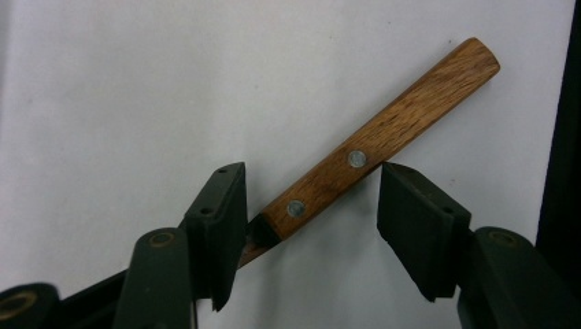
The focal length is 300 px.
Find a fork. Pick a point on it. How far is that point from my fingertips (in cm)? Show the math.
Where the fingertips would meet: at (315, 184), depth ≈ 11.4 cm
Fork: at (370, 147), depth ≈ 10.1 cm
Ahead = object depth - fingertip depth = 10.1 - 11.4 = -1.3 cm
Right of the fingertips ≈ 1.8 cm
Down from the fingertips ≈ -1.3 cm
Straight-line distance = √(ahead² + right² + down²) = √((-1.3)² + 1.8² + (-1.3)²) = 2.6 cm
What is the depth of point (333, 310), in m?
0.111
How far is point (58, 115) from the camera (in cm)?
11.4
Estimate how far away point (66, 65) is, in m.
0.114
